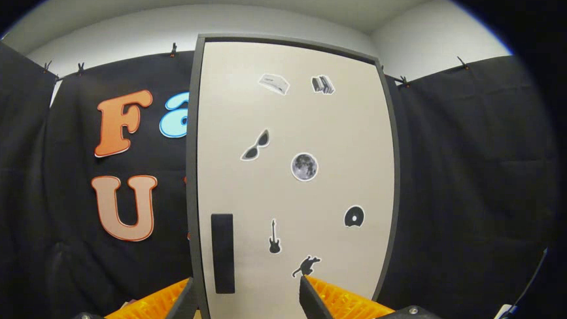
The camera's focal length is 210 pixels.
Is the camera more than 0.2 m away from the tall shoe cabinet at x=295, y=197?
Yes
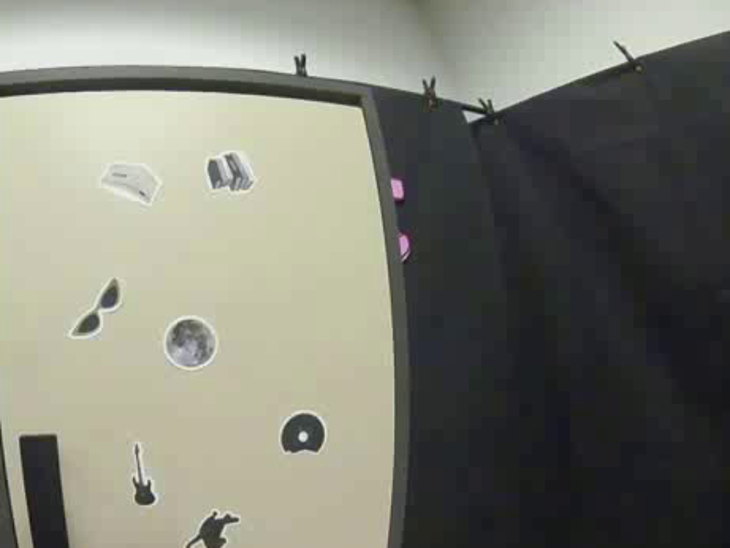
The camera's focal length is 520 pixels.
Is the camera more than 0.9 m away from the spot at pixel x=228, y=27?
Yes
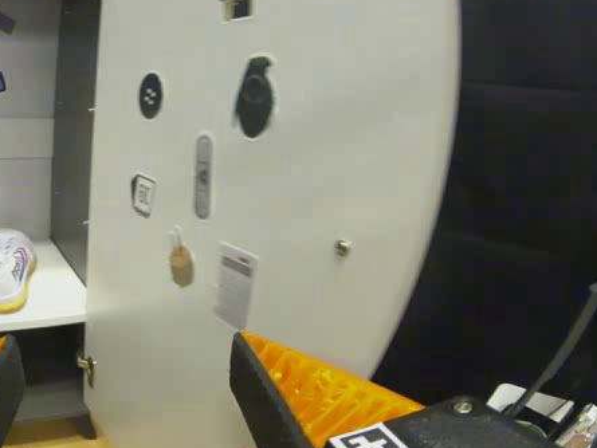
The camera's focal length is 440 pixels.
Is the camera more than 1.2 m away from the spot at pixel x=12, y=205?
No
